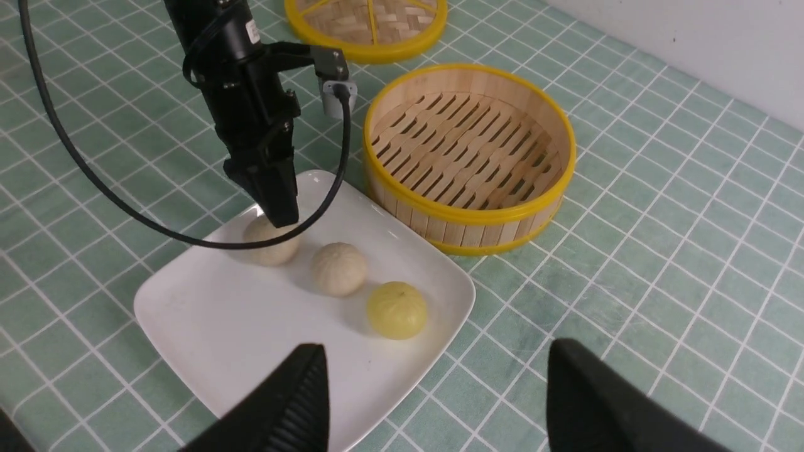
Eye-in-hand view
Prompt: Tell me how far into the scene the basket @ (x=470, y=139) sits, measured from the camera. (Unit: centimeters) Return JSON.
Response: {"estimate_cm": 64.9}

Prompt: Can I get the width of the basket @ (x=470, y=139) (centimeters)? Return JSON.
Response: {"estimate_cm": 22.9}

